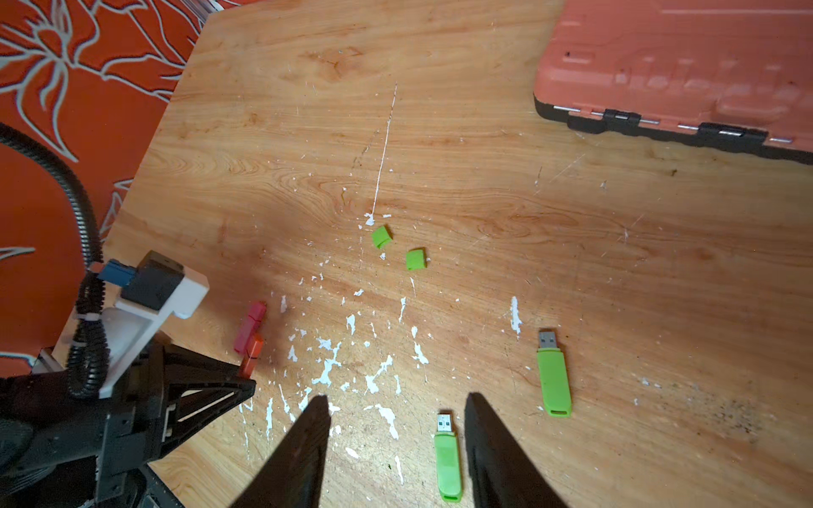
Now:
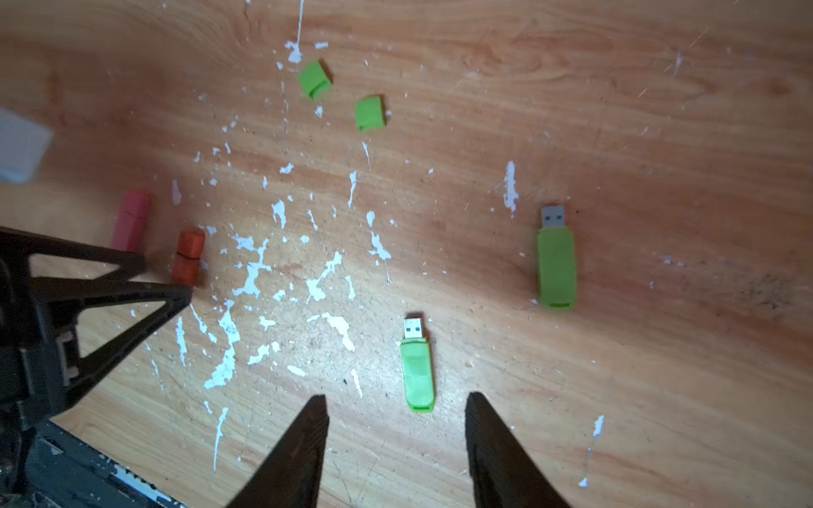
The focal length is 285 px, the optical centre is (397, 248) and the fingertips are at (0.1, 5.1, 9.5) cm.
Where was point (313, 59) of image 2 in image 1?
[381, 224]
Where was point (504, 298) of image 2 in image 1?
[516, 403]
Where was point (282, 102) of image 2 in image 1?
[359, 249]
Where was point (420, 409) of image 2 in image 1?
[449, 499]
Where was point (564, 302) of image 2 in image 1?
[562, 410]
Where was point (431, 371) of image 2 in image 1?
[459, 464]
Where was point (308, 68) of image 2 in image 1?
[377, 229]
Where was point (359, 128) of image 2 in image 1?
[409, 268]
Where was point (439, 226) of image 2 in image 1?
[464, 341]
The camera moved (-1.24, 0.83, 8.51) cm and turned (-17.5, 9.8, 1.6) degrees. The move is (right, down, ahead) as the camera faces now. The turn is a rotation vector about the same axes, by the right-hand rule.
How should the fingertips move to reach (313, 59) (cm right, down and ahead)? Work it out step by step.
In image 1: (381, 224)
Lens distortion: small, but non-square pixels can throw off triangulation
Depth by eye ≈ 20.3 cm
Right of the camera ≈ -6.0 cm
Down from the camera ≈ -12.5 cm
From the fingertips = (right, down, depth) - fingertips = (-6.0, -12.5, 20.3) - (0.1, 5.1, 9.5) = (-6.1, -17.6, 10.8) cm
Would closing now pinch that exact spot? no
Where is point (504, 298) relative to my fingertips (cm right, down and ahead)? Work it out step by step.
In image 1: (516, 403)
Lens distortion: small
With the camera's turn undone = (516, 403) rotated by (17.5, -9.8, -1.6) degrees = (455, 297)
Shift in x = 455 - 504 = -49 px
Pixels from centre = 455 - 397 = 58 px
Depth = (focal length * move right - pixels from centre * move ahead) / shift = (285 * (-1.24) - 58 * 8.51) / (-49) = (-353.4 - 493.58) / (-49) = -846.98 / (-49) = 17.3 cm
Right of the camera ≈ 6.5 cm
Down from the camera ≈ 2.8 cm
From the fingertips = (right, down, depth) - fingertips = (6.5, 2.8, 17.3) - (0.1, 5.1, 9.5) = (6.4, -2.3, 7.8) cm
Would closing now pinch that exact spot? no
